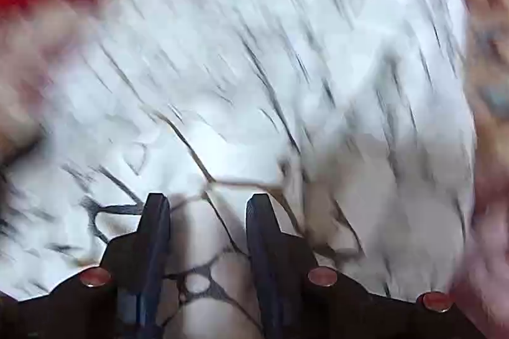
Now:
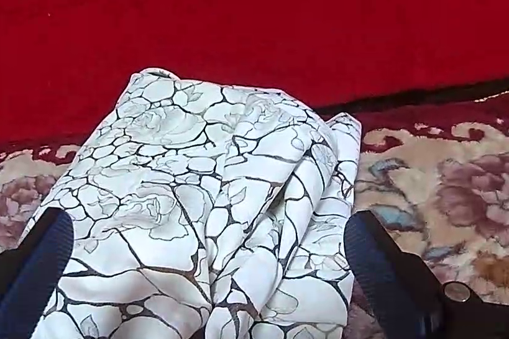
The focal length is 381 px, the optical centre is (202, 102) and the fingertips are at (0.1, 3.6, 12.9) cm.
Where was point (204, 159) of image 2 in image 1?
[291, 17]
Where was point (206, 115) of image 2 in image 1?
out of view
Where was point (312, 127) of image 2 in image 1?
out of view
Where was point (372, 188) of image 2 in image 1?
[480, 62]
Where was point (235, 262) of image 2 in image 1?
[336, 172]
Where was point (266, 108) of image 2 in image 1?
out of view
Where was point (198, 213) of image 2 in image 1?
[289, 94]
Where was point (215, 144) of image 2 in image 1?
out of view
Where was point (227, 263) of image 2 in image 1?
[326, 172]
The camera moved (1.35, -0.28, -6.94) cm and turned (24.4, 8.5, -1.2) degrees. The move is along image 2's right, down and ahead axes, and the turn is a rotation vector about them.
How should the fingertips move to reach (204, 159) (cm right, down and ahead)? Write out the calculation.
In image 1: (291, 17)
Lens distortion: too large to triangulate
Estimated depth ≈ 25.6 cm
Right of the camera = (x - centre x) · depth / focal length = (204 - 202) · 25.6 / 381 = 0.1 cm
Down from the camera = (y - centre y) · depth / focal length = (159 - 102) · 25.6 / 381 = 3.8 cm
Offset = (right, down, depth) - fingertips = (0.1, 3.8, 25.6) - (0.1, 3.6, 12.9) = (0.0, 0.2, 12.7) cm
Between the fingers? no
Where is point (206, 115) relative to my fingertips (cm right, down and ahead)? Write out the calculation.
In image 1: out of view, so can't triangulate
Estimated depth ≈ 29.5 cm
Right of the camera = (x - centre x) · depth / focal length = (206 - 202) · 29.5 / 381 = 0.3 cm
Down from the camera = (y - centre y) · depth / focal length = (115 - 102) · 29.5 / 381 = 1.0 cm
Offset = (right, down, depth) - fingertips = (0.3, 1.0, 29.5) - (0.1, 3.6, 12.9) = (0.2, -2.6, 16.6) cm
Between the fingers? no
